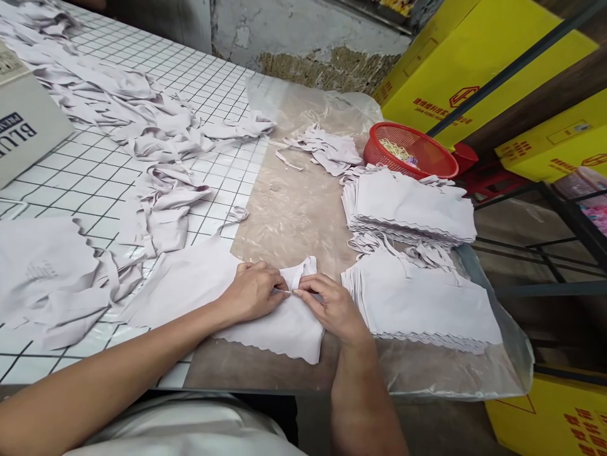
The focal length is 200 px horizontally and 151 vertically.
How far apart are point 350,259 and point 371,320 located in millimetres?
153

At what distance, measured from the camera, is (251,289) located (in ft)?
0.869

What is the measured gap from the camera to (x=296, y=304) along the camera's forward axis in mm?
340

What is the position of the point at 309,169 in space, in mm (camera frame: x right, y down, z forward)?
(13, -217, 567)

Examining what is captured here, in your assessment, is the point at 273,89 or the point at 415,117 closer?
the point at 273,89

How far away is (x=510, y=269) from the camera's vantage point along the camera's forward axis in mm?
2008

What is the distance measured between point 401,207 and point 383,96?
4.727 feet

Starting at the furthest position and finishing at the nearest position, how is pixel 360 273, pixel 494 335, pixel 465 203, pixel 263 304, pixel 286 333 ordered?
pixel 465 203, pixel 494 335, pixel 360 273, pixel 286 333, pixel 263 304

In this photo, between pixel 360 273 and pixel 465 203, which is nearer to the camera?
pixel 360 273

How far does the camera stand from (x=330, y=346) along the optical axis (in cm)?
32.5

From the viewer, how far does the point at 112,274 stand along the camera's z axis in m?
0.257

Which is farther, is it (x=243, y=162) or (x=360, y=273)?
(x=243, y=162)

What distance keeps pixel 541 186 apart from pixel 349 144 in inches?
53.36

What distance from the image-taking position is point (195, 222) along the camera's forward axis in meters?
0.357

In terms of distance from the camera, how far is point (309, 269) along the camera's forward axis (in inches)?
14.86

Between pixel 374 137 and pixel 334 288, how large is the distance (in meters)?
0.561

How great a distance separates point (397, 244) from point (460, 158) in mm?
1864

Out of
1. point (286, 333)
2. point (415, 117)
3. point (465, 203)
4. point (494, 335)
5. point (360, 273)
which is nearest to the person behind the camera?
point (286, 333)

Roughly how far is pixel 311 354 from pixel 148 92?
77.8cm

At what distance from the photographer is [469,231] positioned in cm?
51.6

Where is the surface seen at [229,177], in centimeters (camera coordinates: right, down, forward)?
(-17.0, -15.0, 44.2)

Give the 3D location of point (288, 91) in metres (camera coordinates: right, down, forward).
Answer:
(-0.059, -0.651, 0.726)

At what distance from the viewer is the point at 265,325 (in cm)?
30.1
